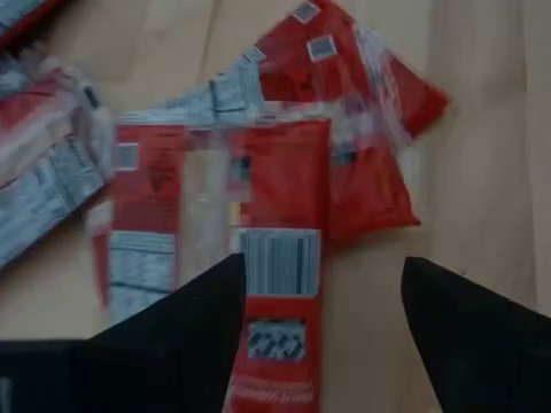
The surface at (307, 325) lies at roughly 14.5cm from the camera.
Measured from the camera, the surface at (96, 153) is 21.0cm away.
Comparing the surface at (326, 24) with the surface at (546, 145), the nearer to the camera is the surface at (546, 145).
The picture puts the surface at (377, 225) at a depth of 16.5cm.
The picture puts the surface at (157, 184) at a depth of 16.9cm.
